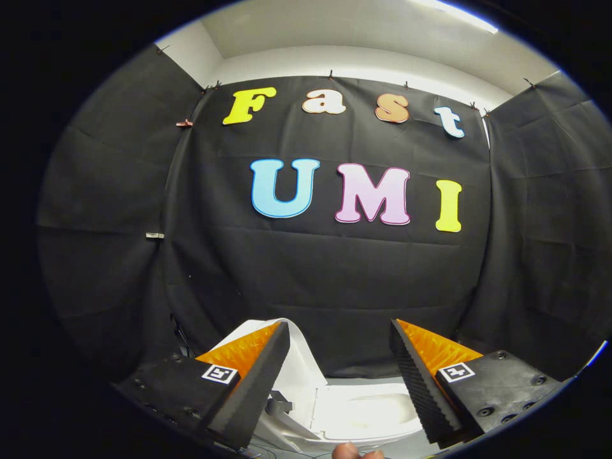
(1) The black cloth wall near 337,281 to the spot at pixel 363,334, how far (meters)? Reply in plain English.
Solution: Around 0.380 m.
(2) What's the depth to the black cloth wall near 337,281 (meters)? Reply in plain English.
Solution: Around 0.943 m.
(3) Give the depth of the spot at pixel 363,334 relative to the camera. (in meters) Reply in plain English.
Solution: The camera is 0.937 m from the spot at pixel 363,334.
